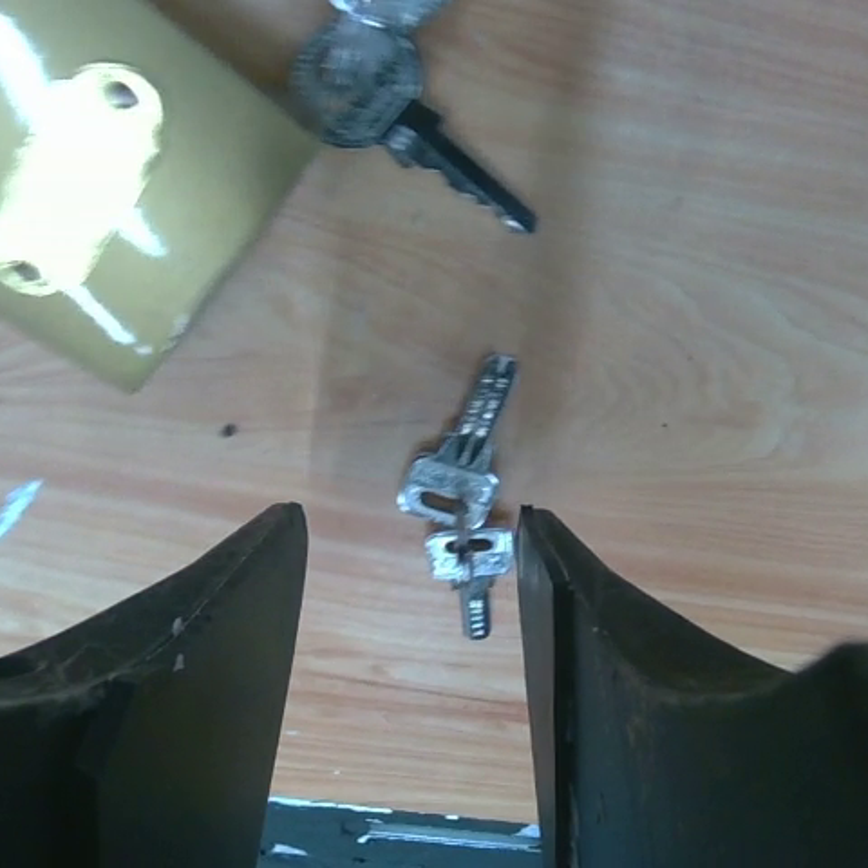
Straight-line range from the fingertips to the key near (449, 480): 15mm.
